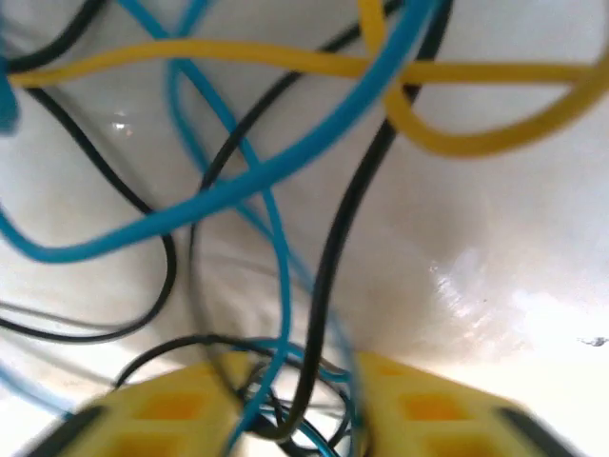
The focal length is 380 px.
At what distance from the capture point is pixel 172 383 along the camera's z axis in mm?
74

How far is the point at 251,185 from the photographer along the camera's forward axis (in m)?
0.063

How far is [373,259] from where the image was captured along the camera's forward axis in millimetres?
74

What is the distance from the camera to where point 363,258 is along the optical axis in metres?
0.074

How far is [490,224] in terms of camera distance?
2.74 inches

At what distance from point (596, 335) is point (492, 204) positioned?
0.049 metres

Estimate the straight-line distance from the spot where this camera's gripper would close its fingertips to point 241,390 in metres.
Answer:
0.022

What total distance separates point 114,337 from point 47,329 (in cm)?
1.6

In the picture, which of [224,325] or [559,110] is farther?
[224,325]

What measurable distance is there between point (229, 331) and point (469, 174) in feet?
0.199

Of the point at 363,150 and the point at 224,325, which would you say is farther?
the point at 224,325

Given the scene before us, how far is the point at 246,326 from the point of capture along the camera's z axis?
0.086 meters

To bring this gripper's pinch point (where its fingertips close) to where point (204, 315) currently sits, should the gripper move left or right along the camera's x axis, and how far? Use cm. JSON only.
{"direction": "left", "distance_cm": 2.2}

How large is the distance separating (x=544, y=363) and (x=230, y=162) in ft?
0.297

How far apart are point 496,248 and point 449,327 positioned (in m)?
0.023

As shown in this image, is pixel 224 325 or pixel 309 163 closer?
pixel 309 163

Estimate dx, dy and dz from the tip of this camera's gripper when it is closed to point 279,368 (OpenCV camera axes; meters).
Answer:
(-0.005, -0.001, -0.004)

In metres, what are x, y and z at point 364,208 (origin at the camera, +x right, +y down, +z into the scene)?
(0.012, -0.004, 0.068)

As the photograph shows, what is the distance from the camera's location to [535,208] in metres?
0.068

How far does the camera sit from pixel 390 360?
84 mm

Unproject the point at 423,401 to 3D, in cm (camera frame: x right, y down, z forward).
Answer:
(2.4, 3.3, 7.2)

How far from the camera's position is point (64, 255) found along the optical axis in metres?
0.073

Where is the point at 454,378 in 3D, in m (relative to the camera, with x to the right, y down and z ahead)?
(0.040, 0.038, 0.096)
